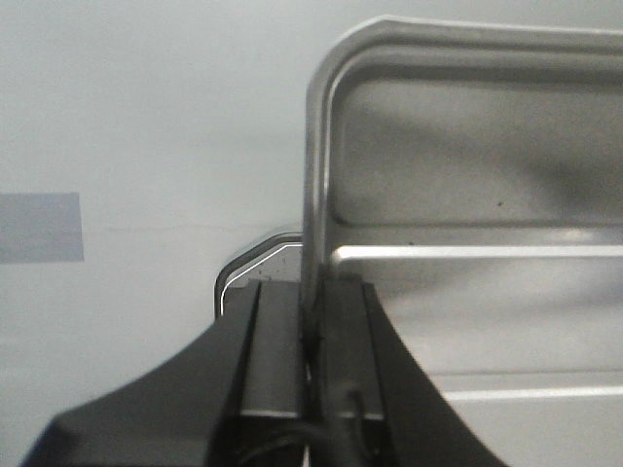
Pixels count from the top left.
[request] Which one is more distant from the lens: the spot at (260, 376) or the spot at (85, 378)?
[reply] spot at (85, 378)
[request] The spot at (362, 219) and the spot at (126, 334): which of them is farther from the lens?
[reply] spot at (126, 334)
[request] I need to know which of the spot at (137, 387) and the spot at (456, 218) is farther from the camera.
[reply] spot at (456, 218)
